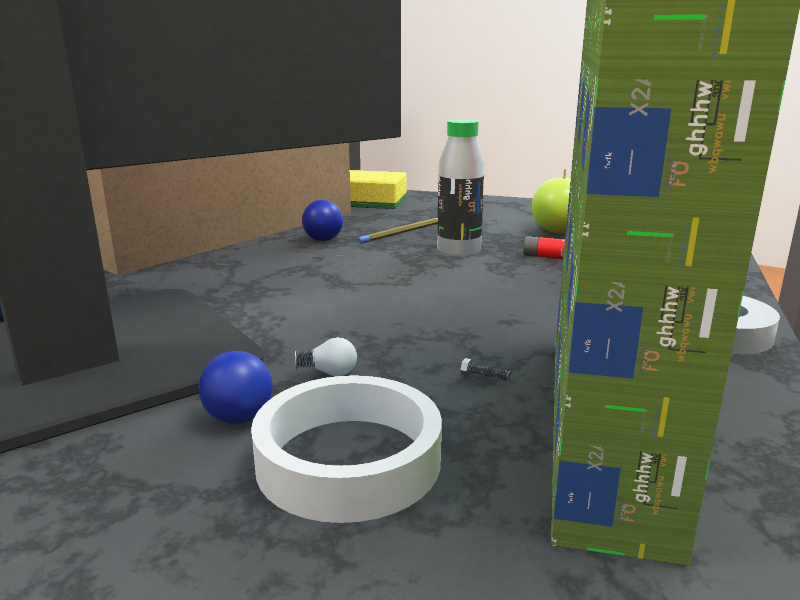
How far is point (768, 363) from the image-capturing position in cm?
44.2

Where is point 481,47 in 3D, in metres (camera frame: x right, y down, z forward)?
(0.378, -1.171, 3.114)

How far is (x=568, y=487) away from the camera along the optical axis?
272mm

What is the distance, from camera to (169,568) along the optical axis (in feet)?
0.895

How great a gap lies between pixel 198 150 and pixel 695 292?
0.329 meters

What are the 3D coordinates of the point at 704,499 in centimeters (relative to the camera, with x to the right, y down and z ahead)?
(14.2, 9.3, 31.3)

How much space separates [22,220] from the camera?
0.369 meters

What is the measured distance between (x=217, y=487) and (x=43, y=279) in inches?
6.58

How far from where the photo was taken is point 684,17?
0.668 ft

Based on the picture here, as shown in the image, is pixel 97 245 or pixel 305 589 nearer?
pixel 305 589

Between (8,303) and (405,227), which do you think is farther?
(405,227)

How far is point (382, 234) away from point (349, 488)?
1.464 feet

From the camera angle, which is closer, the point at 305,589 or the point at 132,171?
the point at 305,589

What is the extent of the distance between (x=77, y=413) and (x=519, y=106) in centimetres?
299.2

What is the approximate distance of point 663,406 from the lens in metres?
0.250

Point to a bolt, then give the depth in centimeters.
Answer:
(482, 370), 42.0 centimeters

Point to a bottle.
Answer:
(460,190)

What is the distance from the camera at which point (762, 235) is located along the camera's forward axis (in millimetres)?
2731

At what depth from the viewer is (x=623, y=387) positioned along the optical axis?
0.823 ft
